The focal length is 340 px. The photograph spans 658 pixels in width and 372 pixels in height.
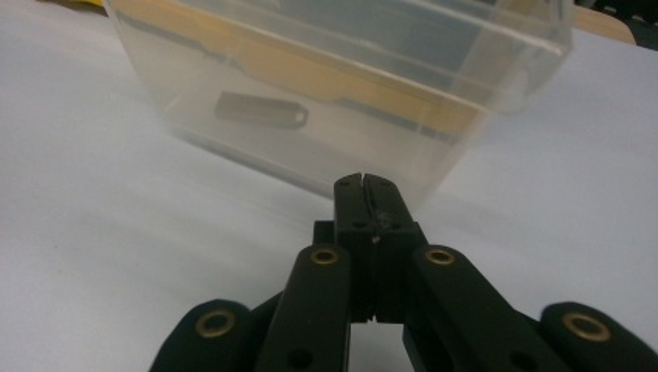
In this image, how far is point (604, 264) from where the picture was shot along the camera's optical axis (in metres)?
0.16

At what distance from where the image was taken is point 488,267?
0.15 m

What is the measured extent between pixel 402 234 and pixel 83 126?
0.16 metres

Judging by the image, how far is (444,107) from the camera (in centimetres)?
16.6

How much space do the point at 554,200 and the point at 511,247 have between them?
0.04 m

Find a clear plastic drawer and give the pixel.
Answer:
(342,86)

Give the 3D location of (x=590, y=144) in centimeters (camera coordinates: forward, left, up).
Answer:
(20.0, -15.7, 2.4)

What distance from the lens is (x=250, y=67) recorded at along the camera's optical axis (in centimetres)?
18.8

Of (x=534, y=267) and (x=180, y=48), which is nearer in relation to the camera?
(x=534, y=267)

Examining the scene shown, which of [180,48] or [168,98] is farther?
[180,48]

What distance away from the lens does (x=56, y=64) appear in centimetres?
17.9

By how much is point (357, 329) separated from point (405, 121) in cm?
10.8

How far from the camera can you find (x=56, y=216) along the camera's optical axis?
5.32 inches

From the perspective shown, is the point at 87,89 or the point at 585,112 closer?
the point at 87,89

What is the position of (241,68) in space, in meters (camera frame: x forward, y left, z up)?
(0.192, 0.050, 0.066)

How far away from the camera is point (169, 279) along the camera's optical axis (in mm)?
128

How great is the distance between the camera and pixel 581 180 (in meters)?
0.18

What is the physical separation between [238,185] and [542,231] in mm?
146
